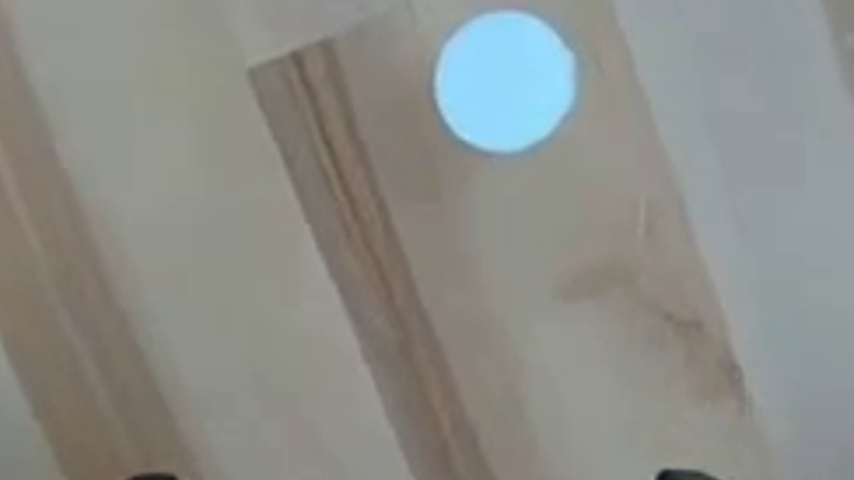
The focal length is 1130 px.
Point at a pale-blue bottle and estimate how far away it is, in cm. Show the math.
Position in the image: (498, 82)
Edges: (432, 82), (575, 82)
Size in pixels = 575 - 432 = 143 px
Real size ≈ 2.7 cm
Distance from the camera = focal length * real size / size in pixels = 1130 * 2.7 / 143 = 21.3 cm
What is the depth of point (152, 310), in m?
0.298
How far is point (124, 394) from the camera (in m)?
0.304
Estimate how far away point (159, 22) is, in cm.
28.0
